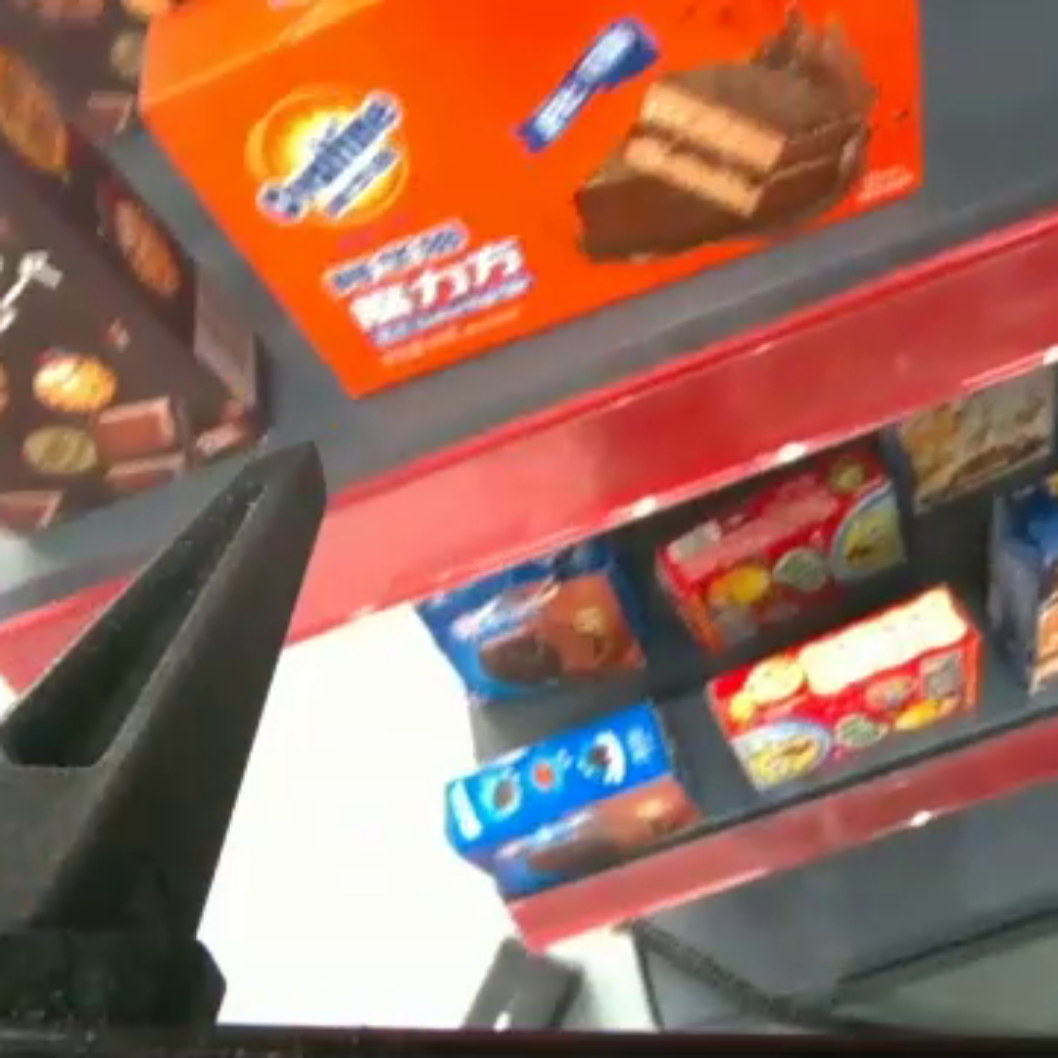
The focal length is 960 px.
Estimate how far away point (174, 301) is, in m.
0.254
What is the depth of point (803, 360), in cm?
26.1
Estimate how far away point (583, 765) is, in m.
0.556
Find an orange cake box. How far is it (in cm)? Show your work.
Pixel: (533, 163)
Edge pixels: (201, 198), (891, 198)
Size in the image = 891 − 201 = 690 px
True size ≈ 17.8 cm
Distance = focal length × true size ÷ size in the image = 960 × 17.8 ÷ 690 = 24.8 cm
